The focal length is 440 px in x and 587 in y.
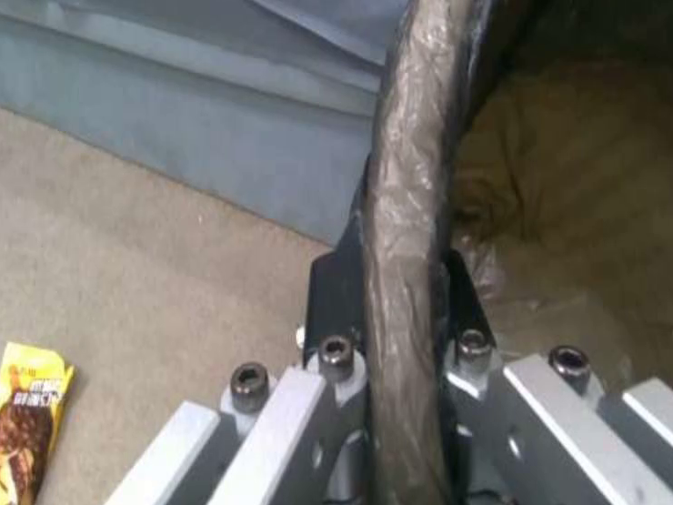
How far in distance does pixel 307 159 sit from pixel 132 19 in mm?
245

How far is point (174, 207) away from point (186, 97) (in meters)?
0.15

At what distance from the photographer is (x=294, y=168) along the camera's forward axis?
561 mm

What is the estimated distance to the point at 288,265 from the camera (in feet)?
2.02

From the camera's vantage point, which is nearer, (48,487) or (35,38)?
(48,487)

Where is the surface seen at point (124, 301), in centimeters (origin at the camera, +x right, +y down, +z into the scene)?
(-28.2, 4.9, 59.6)

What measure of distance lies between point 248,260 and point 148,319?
0.459 feet

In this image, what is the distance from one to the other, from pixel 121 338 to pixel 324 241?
277mm

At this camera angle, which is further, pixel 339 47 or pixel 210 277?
pixel 210 277

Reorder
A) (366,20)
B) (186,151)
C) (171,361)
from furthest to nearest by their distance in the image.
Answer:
1. (186,151)
2. (171,361)
3. (366,20)

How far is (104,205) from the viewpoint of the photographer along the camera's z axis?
2.296ft

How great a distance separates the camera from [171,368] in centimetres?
53.9

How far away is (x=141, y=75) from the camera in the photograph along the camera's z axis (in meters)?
0.60

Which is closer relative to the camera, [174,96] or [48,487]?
[48,487]

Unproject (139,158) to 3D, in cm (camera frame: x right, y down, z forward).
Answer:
(-32.4, -11.6, 73.3)

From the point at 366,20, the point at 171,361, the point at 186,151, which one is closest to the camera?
the point at 366,20

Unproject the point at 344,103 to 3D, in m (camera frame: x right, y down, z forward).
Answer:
(0.008, -0.110, 0.439)

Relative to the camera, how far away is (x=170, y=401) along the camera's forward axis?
0.52 meters

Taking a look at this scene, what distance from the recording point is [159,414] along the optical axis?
1.667 feet

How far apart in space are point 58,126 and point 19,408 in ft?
1.55

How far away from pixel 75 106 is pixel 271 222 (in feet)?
1.22

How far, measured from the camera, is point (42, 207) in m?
0.70

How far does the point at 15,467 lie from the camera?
1.477 ft
